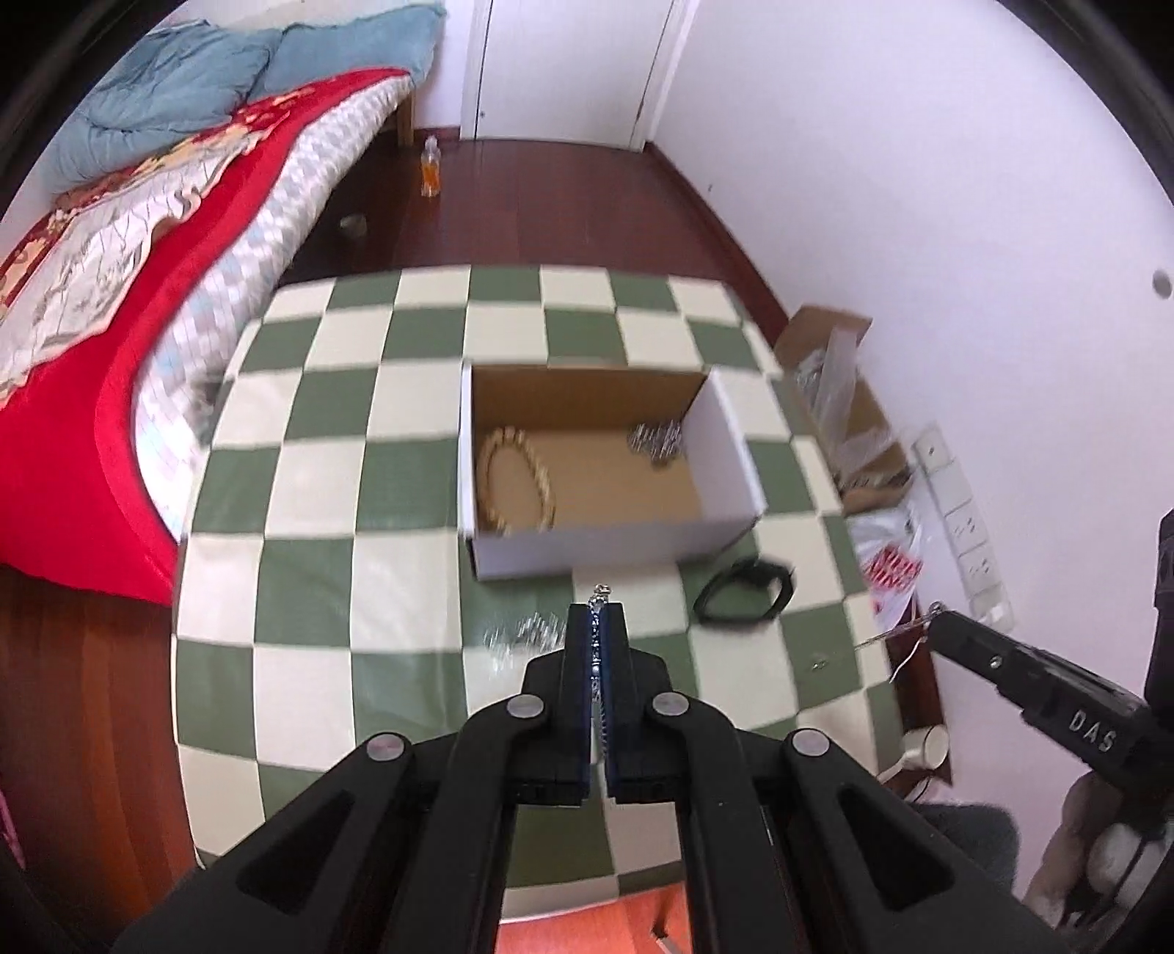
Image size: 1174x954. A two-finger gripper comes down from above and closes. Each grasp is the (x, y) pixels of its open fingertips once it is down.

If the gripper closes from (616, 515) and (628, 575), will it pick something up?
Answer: Yes

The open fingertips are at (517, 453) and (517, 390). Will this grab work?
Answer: No

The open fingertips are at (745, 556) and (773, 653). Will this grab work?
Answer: No

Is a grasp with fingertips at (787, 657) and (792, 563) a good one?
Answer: No

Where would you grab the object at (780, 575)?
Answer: [[749, 656], [758, 546]]

